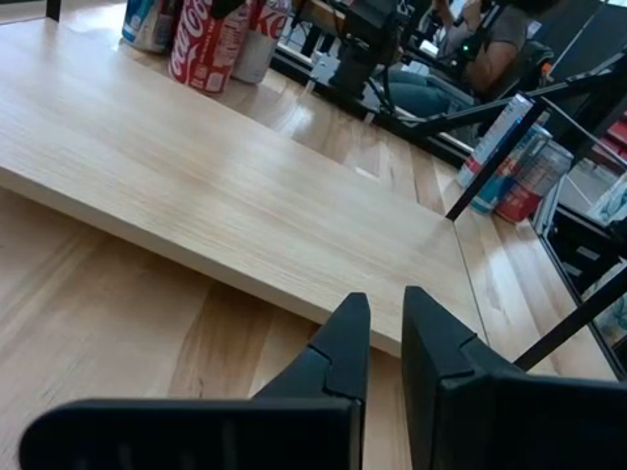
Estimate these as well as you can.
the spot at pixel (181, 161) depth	0.29 metres
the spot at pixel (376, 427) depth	0.25 metres
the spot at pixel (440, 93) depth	2.02 metres
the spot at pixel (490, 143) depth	0.62 metres
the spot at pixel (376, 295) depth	0.27 metres
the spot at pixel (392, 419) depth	0.26 metres
